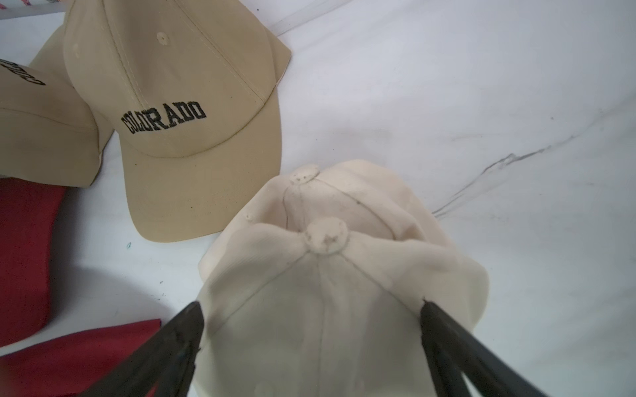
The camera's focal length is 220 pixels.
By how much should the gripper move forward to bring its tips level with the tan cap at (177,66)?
131 mm
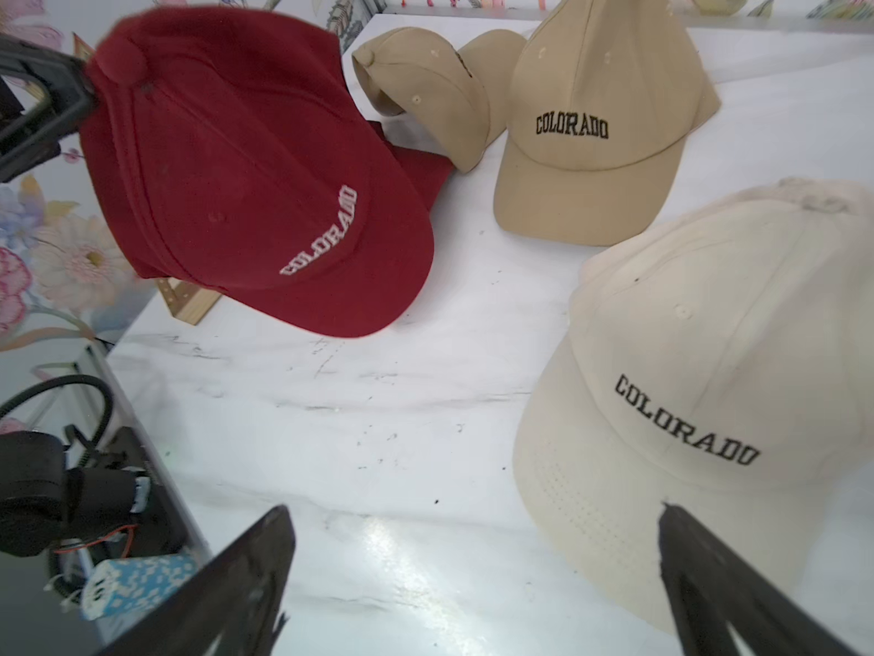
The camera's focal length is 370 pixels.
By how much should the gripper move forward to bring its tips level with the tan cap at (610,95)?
310 mm
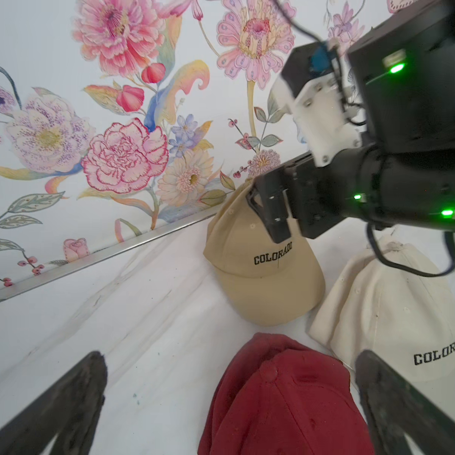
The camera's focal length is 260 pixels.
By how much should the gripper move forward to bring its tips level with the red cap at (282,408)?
67 mm
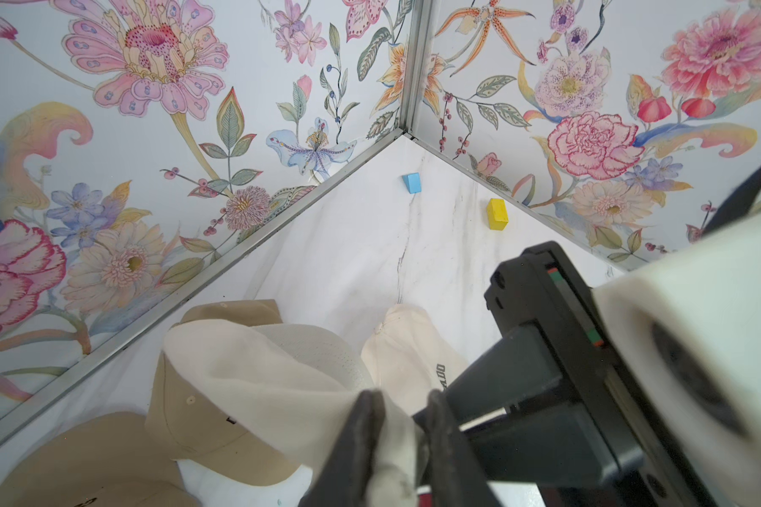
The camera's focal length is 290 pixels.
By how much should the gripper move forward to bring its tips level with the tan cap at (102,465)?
121 mm
